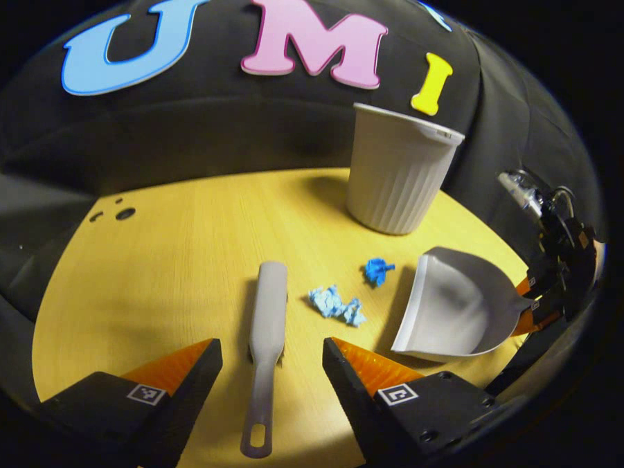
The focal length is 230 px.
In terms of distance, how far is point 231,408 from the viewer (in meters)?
0.15

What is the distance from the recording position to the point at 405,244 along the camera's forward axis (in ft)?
1.37

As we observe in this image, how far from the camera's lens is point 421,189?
362mm

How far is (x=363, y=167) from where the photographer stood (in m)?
0.38

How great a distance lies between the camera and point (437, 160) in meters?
0.31

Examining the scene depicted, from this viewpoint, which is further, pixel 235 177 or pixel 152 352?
pixel 235 177

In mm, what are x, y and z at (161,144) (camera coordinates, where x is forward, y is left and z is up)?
(362, 313, 231)

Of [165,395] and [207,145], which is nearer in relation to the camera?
[165,395]

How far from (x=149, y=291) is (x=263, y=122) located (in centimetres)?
44.7

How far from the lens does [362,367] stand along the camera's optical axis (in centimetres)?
9.9

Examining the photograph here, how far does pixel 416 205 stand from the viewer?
1.282 feet

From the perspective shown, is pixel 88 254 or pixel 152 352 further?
pixel 88 254

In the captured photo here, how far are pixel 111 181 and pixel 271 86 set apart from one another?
17.77 inches

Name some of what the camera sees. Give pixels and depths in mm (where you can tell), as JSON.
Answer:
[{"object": "grey broom", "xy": [267, 334]}, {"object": "light blue paper wad", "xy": [337, 304], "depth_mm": 268}, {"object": "dark blue wad", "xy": [378, 271], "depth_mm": 326}, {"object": "white ribbed garbage bin", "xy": [399, 173], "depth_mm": 346}, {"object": "dustpan", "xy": [456, 304]}, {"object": "table", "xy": [161, 266], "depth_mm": 278}]

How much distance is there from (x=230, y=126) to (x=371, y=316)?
48.7cm

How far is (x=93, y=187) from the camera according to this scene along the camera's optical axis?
336 mm

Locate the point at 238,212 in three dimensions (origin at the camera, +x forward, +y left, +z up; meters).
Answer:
(0.414, 0.142, 0.048)

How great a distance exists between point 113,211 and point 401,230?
633 millimetres
